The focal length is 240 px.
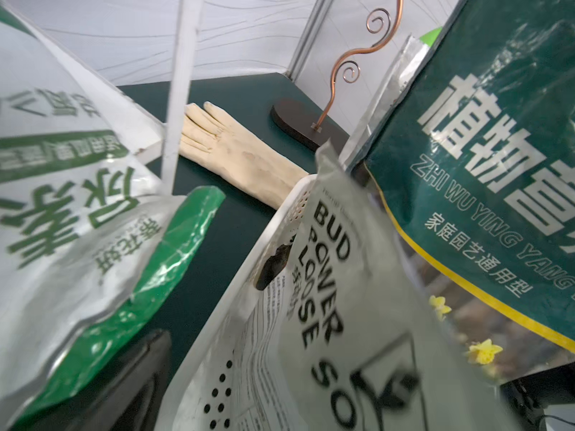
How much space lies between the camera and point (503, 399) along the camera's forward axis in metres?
0.367

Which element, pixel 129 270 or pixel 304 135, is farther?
pixel 304 135

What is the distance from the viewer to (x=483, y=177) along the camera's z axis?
0.144m

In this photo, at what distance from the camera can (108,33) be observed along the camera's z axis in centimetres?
33.3

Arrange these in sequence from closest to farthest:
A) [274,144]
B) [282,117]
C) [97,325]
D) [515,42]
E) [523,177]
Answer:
[97,325]
[515,42]
[523,177]
[274,144]
[282,117]

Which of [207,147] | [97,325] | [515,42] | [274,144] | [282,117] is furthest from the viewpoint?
[282,117]

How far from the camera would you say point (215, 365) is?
0.745 feet

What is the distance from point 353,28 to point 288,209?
565 mm

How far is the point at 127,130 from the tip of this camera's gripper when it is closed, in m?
0.122

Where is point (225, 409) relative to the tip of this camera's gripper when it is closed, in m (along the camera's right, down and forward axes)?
(-0.053, 0.110, 0.117)

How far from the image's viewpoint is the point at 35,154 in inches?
2.69

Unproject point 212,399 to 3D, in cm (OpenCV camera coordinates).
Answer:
(-6.6, 15.1, 21.4)

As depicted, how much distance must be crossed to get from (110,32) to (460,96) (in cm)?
44.3

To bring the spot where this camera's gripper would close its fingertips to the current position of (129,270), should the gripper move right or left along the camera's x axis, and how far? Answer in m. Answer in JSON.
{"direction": "left", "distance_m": 0.045}

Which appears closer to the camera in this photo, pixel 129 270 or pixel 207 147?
pixel 129 270

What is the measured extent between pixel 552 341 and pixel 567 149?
0.412ft

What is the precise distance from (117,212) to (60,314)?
34 mm

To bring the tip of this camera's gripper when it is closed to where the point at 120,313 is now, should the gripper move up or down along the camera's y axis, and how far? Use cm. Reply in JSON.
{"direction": "up", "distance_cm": 2.3}

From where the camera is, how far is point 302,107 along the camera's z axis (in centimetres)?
57.7

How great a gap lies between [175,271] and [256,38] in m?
0.615

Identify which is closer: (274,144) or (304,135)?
(274,144)

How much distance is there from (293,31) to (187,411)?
2.410 feet

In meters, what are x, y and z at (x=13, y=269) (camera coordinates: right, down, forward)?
(-0.073, 0.014, 0.063)

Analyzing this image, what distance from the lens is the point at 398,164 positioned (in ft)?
0.513

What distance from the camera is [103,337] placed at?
0.064 metres

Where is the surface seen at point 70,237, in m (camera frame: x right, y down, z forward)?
(-0.068, 0.006, 0.074)

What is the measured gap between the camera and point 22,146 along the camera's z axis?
66 millimetres
